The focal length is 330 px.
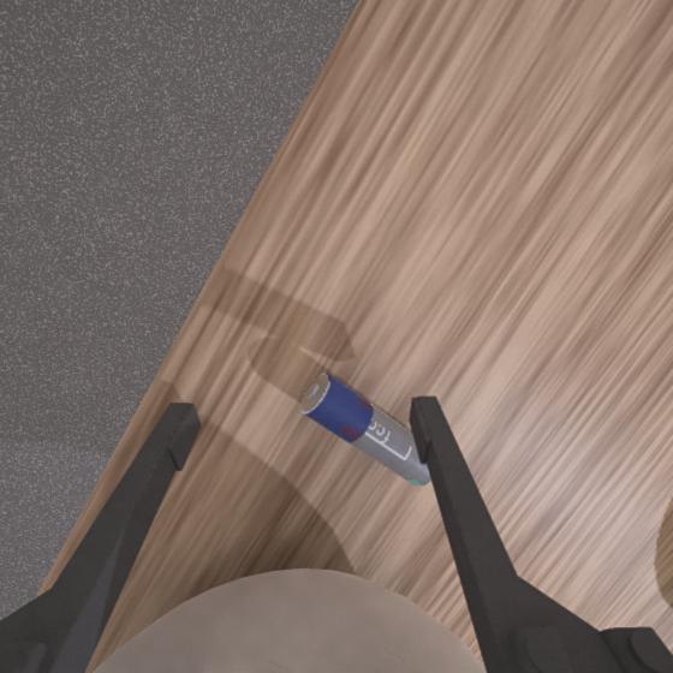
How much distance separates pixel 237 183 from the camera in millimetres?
770

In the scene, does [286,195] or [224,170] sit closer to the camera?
[286,195]

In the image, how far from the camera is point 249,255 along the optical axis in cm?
9.3

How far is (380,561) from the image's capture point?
134mm

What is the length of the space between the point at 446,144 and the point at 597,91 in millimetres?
52

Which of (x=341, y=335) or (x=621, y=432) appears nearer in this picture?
(x=341, y=335)

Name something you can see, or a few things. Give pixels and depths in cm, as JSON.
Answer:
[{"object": "battery", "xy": [364, 427], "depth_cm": 9.9}]

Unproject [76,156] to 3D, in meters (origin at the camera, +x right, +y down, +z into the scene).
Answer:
(-0.544, -0.376, 0.693)

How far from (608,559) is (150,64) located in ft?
3.245

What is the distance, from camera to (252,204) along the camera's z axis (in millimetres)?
90

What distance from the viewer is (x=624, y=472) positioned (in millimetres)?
152

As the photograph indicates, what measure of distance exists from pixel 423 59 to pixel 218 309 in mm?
88

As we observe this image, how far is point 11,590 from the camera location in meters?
0.920

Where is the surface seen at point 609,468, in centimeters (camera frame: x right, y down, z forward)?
(12.3, 5.9, 14.9)

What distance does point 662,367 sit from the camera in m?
0.139

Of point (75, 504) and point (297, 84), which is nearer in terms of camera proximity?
point (297, 84)

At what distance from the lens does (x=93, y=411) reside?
0.838 metres

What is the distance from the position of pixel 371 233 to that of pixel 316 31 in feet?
2.929
